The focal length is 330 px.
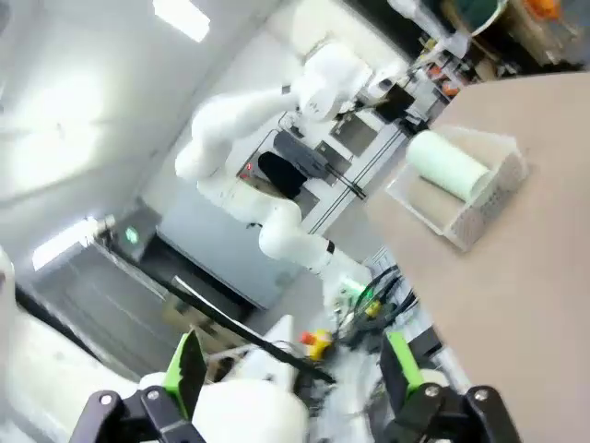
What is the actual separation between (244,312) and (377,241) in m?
3.214

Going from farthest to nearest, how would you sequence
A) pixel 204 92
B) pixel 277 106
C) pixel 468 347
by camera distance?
1. pixel 204 92
2. pixel 277 106
3. pixel 468 347

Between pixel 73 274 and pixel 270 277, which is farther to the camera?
pixel 270 277

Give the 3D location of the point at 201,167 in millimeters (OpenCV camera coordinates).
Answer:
(-256, -180, 868)

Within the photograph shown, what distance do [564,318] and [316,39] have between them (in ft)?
13.702

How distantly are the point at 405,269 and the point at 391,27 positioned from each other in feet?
13.439

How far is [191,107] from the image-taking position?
3.773m

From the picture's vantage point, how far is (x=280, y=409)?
0.291 meters

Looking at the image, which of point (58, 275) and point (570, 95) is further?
point (58, 275)

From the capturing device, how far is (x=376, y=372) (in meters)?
0.751

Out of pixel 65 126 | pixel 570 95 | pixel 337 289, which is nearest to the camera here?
pixel 570 95

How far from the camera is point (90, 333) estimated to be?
2697 millimetres

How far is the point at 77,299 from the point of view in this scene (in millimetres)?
2803

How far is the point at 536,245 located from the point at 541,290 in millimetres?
77

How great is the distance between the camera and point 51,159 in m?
1.939

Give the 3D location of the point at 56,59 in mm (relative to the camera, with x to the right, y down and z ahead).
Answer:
(-1357, -989, 1360)

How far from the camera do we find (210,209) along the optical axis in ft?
13.648

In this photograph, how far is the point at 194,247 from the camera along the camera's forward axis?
14.181 ft

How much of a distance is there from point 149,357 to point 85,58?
8.791 ft

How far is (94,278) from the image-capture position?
3.074 m

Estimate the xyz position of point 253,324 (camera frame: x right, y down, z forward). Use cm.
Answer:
(-63.7, 134.9, 489.5)

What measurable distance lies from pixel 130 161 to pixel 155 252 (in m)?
2.016

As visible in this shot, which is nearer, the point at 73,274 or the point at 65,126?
the point at 65,126
